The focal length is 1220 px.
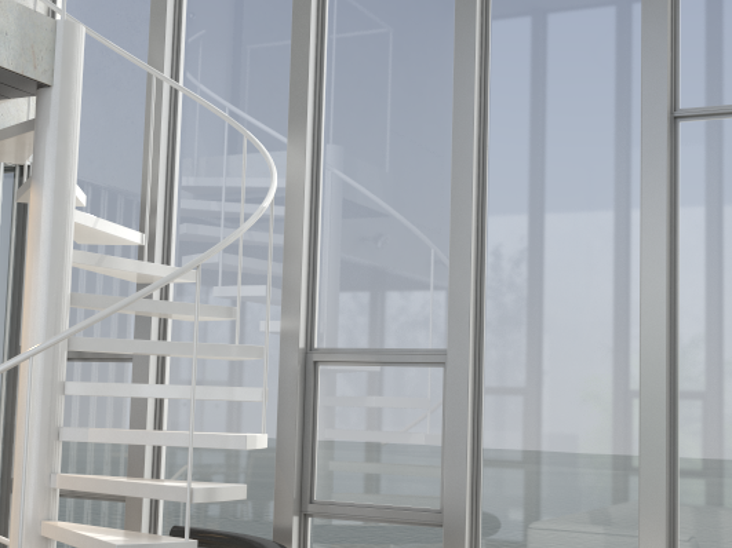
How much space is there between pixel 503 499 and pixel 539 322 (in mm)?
845

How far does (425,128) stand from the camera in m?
6.15

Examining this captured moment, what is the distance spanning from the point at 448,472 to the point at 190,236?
1989mm

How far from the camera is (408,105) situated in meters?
6.21

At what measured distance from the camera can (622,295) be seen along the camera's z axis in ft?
18.5

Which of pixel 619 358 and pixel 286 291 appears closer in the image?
pixel 619 358

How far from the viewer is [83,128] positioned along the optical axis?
708cm

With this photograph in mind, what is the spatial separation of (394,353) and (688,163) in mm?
1651

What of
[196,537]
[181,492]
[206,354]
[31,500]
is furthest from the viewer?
[196,537]

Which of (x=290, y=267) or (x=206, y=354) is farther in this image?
(x=290, y=267)

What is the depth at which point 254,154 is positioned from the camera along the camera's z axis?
6566mm

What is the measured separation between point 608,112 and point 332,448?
2.13 metres

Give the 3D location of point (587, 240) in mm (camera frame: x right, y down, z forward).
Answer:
(1030, -157, 5734)

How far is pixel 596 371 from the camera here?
5.65 metres

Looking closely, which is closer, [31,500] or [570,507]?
[31,500]

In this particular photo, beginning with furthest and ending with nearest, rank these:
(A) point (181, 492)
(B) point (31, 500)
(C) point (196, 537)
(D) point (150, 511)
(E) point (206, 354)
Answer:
(D) point (150, 511) > (C) point (196, 537) > (E) point (206, 354) > (B) point (31, 500) > (A) point (181, 492)

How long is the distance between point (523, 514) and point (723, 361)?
1.15m

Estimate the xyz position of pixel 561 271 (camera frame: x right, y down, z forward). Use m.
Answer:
(0.92, -0.01, 5.77)

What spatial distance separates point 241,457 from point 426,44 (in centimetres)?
234

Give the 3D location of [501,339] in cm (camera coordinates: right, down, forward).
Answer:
(64, 31, 586)

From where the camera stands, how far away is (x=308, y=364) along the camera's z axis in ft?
20.5

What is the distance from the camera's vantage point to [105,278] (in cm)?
689

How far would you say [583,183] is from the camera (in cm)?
577
